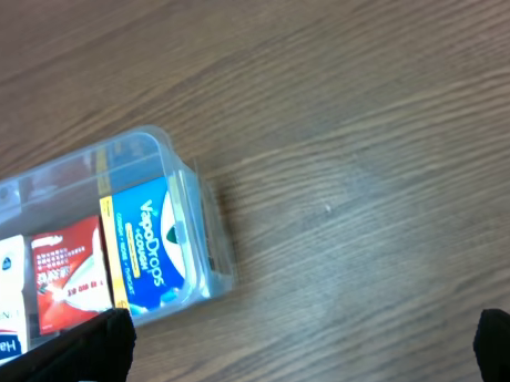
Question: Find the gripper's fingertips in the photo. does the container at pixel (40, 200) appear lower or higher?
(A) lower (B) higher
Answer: (B) higher

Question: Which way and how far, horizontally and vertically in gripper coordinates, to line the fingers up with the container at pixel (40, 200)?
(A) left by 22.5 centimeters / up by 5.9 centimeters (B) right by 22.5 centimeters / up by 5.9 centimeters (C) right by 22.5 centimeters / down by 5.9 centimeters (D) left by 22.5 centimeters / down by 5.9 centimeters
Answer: (D) left by 22.5 centimeters / down by 5.9 centimeters

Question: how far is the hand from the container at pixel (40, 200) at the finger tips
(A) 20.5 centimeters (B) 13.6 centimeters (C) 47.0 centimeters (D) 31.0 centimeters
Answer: (D) 31.0 centimeters

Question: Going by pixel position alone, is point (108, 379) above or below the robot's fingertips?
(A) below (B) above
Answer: (A) below

